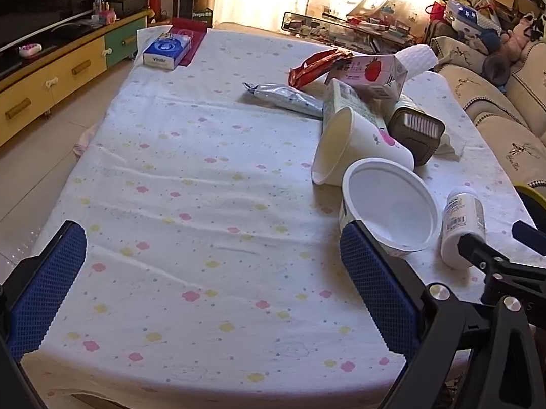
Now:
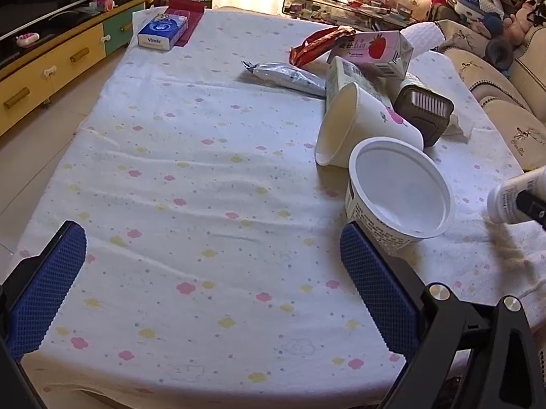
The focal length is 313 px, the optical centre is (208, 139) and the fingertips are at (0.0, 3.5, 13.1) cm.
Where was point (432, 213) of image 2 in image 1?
[420, 229]
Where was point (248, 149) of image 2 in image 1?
[249, 168]
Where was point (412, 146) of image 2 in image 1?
[403, 166]
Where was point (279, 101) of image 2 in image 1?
[278, 122]
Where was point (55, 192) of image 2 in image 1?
[66, 205]
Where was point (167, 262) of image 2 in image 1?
[173, 272]
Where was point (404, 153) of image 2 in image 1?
[395, 173]
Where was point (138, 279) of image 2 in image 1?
[147, 288]
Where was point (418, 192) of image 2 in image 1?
[408, 209]
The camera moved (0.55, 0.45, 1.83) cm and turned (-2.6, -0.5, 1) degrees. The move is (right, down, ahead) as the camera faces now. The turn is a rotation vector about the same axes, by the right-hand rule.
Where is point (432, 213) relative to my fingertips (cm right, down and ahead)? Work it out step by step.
In image 1: (420, 229)
Lens distortion: too large to triangulate
Depth ≈ 19.1 cm
Right of the camera ≈ 17.4 cm
Down from the camera ≈ 5.7 cm
Offset = (right, down, depth) - fingertips = (17.4, 5.7, 19.1) - (0.0, 3.5, 13.1) = (17.4, 2.2, 6.0) cm
If I closed now, would that point be between the fingertips? no
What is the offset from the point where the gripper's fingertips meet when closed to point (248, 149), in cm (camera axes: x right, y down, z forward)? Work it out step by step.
In image 1: (249, 168)
Lens distortion: small
Without the rotation = (249, 168) rotated by (2.6, 0.5, -1) degrees = (252, 153)
Disparity in x = 252 - 248 = 4 px, too small to triangulate
Depth ≈ 28.9 cm
Right of the camera = (x - centre x) * depth / focal length = (248 - 208) * 28.9 / 313 = 3.7 cm
Down from the camera = (y - centre y) * depth / focal length = (149 - 139) * 28.9 / 313 = 0.9 cm
Offset = (right, down, depth) - fingertips = (3.7, 0.9, 28.9) - (0.0, 3.5, 13.1) = (3.7, -2.6, 15.8) cm
If I closed now, would that point be between the fingertips? no
